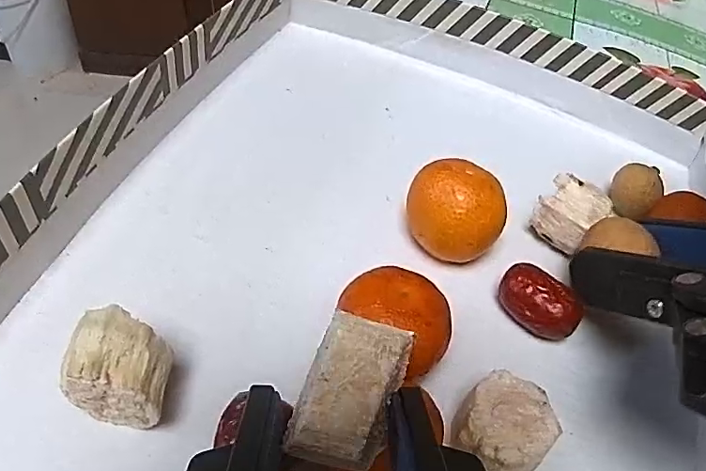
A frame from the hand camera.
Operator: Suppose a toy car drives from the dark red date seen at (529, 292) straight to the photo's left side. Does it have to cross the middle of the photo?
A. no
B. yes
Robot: B
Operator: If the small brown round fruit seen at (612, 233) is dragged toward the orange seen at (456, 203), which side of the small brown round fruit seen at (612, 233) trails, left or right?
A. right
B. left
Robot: A
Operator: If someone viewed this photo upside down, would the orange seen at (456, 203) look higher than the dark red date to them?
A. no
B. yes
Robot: A
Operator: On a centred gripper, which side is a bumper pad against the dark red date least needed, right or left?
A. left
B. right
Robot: A
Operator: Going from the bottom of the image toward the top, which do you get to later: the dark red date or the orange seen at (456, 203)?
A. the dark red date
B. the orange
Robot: B
